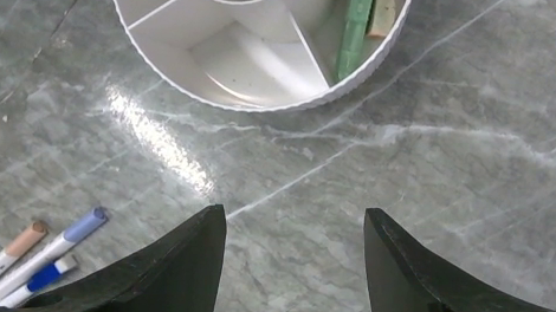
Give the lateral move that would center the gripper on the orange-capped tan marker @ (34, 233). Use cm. 19.7 centimeters left
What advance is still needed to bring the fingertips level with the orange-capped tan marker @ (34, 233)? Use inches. 3.7 inches
